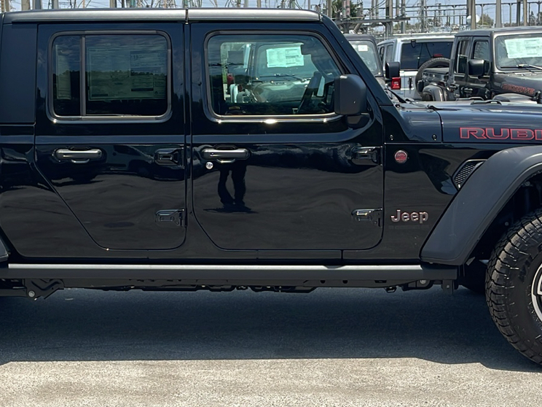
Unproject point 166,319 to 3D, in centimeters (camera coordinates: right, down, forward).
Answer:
(-70, 77, 627)

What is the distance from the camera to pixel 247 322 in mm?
6190

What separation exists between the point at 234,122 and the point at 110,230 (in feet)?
2.94

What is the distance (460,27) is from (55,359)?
162 ft

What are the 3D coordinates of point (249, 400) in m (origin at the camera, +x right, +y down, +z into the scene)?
(-0.11, 0.98, 4.79)

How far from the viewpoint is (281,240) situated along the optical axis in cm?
517

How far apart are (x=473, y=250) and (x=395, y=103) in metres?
0.96

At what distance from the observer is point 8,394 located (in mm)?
4820

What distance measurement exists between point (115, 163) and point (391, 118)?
1.50 meters

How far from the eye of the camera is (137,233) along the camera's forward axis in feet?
16.7

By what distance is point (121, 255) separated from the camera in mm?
5149

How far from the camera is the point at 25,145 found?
499cm

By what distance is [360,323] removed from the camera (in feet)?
20.3

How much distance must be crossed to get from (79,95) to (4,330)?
1.80 metres

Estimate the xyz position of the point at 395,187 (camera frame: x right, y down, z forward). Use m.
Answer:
(0.66, -0.09, 5.16)

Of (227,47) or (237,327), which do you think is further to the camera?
(237,327)

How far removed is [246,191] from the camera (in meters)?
5.09

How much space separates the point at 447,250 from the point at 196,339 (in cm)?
166

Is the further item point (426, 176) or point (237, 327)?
point (237, 327)

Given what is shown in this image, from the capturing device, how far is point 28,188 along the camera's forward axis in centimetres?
501

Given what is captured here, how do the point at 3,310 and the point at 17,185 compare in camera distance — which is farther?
the point at 3,310
